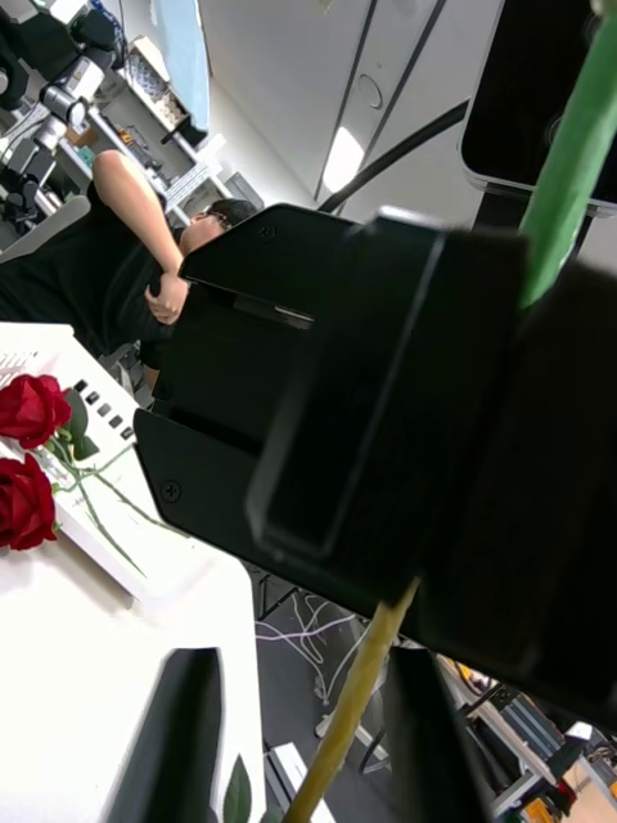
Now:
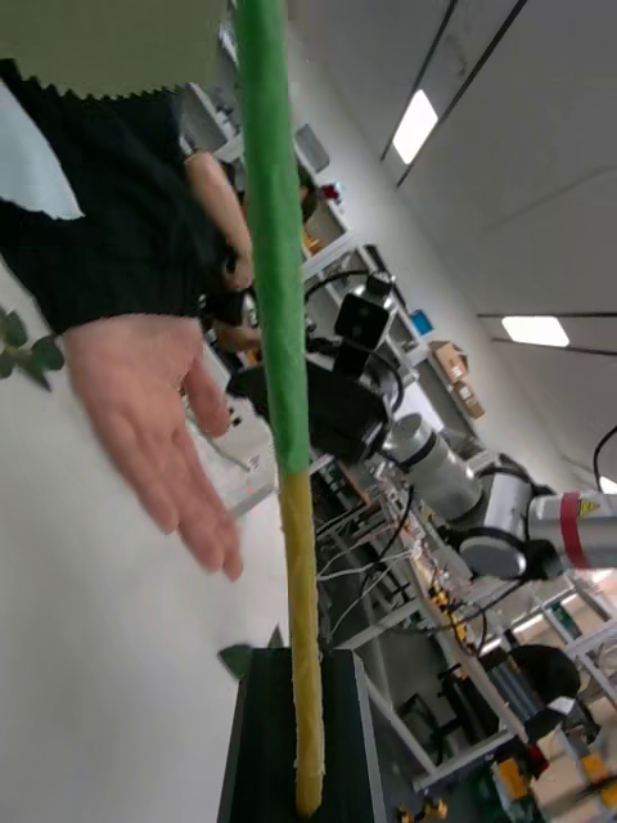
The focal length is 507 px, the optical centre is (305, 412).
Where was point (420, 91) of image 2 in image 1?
[343, 128]
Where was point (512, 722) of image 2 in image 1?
[534, 761]
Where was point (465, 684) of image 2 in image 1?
[478, 726]
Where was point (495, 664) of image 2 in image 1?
[507, 701]
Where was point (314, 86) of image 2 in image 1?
[239, 136]
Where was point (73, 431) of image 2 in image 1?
out of view
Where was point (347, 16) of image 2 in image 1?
[262, 65]
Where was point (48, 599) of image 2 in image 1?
out of view
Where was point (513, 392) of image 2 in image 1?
hidden
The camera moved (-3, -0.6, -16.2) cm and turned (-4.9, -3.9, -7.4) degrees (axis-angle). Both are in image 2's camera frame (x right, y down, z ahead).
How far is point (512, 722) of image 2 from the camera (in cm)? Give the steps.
Same point in image 1: (534, 761)
Lens distortion: too large to triangulate
Depth by eye ≈ 282.6 cm
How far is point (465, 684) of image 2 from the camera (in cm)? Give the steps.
Same point in image 1: (478, 726)
Lens distortion: small
Without the rotation = (478, 726) rotated by (4.9, 3.9, 7.4) degrees = (469, 696)
Disparity in y = 696 - 684 = 12 px
Pixels from centre = 696 - 412 = 284 px
Depth = (focal length × move down - pixels from centre × move ahead) / disparity = (507 × (-0.6) - 284 × (-16.2)) / 12 = (-304.2 - (-4600.8)) / 12 = 4296.6 / 12 = 358.1 cm
